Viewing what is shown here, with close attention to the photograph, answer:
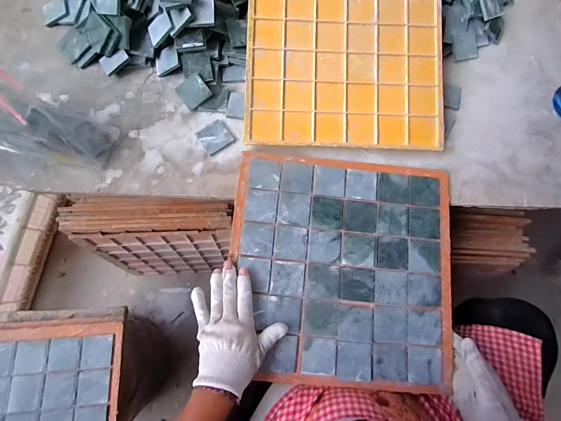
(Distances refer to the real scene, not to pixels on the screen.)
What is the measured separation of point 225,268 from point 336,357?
20.3 centimetres

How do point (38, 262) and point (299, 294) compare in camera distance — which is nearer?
point (299, 294)

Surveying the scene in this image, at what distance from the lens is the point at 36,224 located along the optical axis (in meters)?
0.789

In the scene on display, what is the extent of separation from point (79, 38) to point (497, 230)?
880 millimetres

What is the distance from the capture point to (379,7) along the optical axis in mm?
451

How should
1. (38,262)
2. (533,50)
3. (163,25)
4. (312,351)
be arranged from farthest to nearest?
1. (38,262)
2. (533,50)
3. (163,25)
4. (312,351)

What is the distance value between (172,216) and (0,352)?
32.8 centimetres

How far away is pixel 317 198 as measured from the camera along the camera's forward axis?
44.7cm

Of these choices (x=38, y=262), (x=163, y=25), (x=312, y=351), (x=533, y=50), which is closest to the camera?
(x=312, y=351)

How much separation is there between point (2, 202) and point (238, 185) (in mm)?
837

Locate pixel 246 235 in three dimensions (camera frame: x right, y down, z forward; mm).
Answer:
(-52, 37, 442)

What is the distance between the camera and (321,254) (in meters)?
0.437

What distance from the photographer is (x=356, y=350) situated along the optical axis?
42.0 centimetres

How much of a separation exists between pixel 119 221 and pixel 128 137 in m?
0.189

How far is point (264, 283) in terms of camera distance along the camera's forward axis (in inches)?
17.00

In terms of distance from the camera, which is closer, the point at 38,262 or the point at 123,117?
the point at 123,117

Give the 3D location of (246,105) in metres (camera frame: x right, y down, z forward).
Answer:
(-0.054, -0.171, 0.458)

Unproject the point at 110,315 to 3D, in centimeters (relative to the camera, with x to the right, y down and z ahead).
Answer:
(-29.9, 18.3, 52.0)

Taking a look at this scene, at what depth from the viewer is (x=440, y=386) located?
1.371 ft

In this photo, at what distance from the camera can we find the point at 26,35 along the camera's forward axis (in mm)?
510

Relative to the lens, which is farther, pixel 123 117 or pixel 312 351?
pixel 123 117

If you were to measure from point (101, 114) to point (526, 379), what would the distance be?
0.765m

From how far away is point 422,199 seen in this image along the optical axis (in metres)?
0.452
